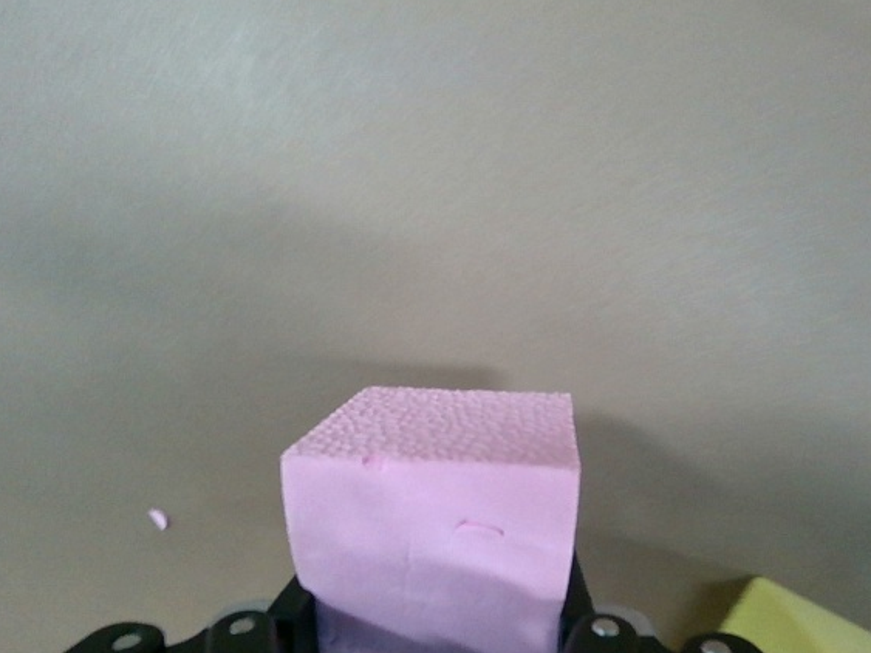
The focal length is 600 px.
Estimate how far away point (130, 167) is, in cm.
20.6
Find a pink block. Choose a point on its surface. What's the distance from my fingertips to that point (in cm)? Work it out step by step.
Where the fingertips would meet: at (445, 590), depth ≈ 16.4 cm
Pink block: at (432, 500), depth ≈ 11.1 cm
Forward = object depth - fingertip depth = 11.1 - 16.4 = -5.3 cm
Right of the fingertips ≈ 0.1 cm
Down from the fingertips ≈ -3.7 cm
Straight-line distance = √(forward² + right² + down²) = √((-5.3)² + 0.1² + (-3.7)²) = 6.5 cm
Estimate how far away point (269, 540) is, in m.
0.23
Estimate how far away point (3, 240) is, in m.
0.21
